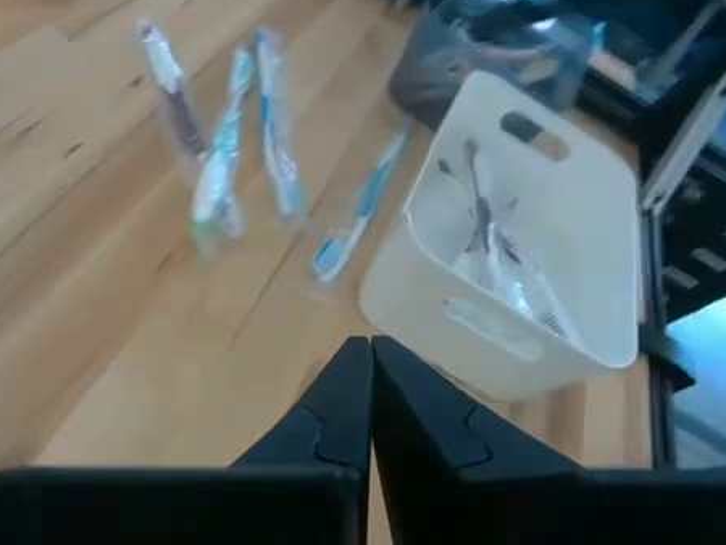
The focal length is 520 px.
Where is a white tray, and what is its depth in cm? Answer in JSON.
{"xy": [584, 174], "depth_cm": 38.6}
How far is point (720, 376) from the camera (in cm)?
179.8
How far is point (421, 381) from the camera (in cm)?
8.2
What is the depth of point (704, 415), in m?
1.67
